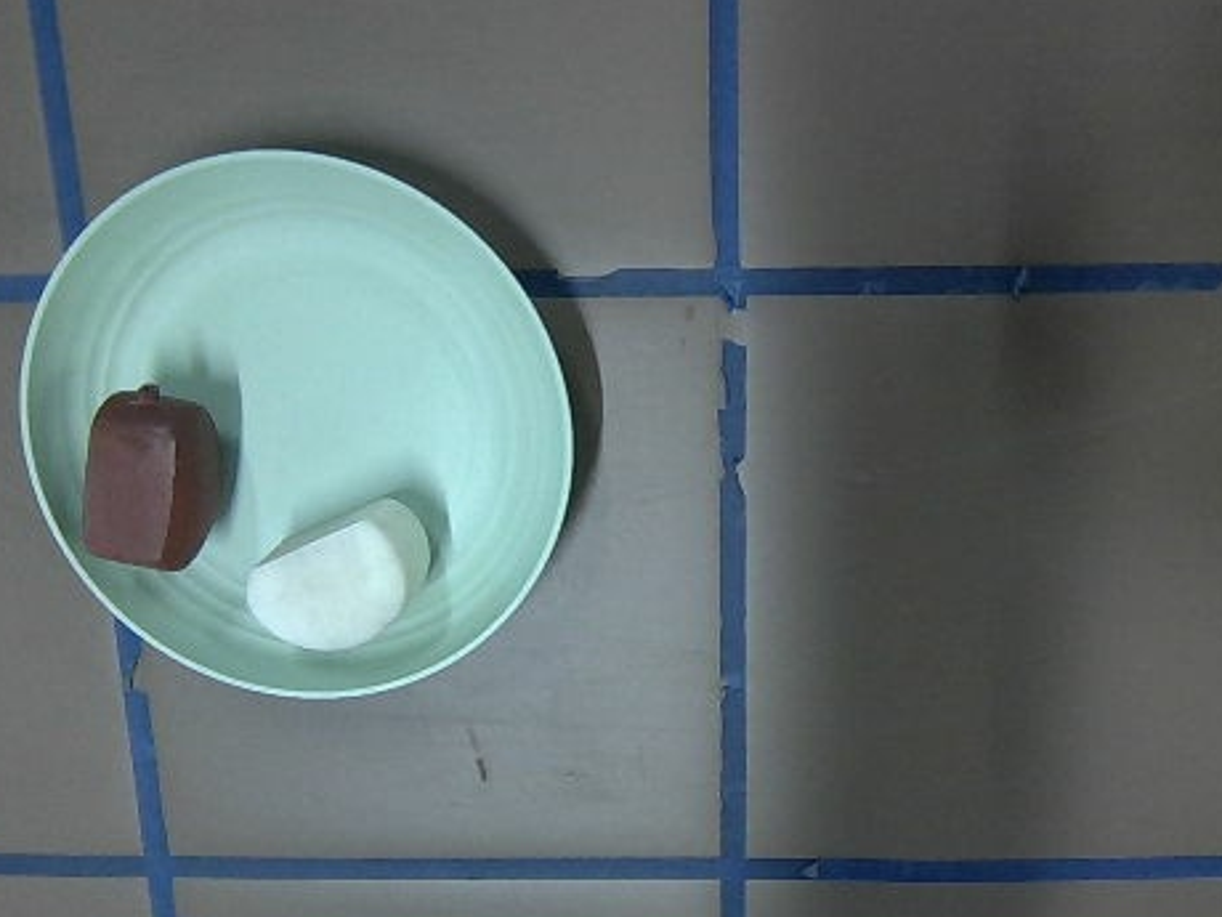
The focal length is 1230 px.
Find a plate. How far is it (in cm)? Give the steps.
Pixel: (365, 352)
Edge pixels: (92, 223), (494, 625)
Size in pixels = √((494 - 92)² + (625 - 223)²) = 569 px
True size ≈ 19.6 cm
Distance = focal length · true size / size in pixels = 1230 · 19.6 / 569 = 42.4 cm
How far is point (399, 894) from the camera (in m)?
0.518
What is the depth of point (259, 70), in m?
0.435
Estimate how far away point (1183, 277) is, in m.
0.446
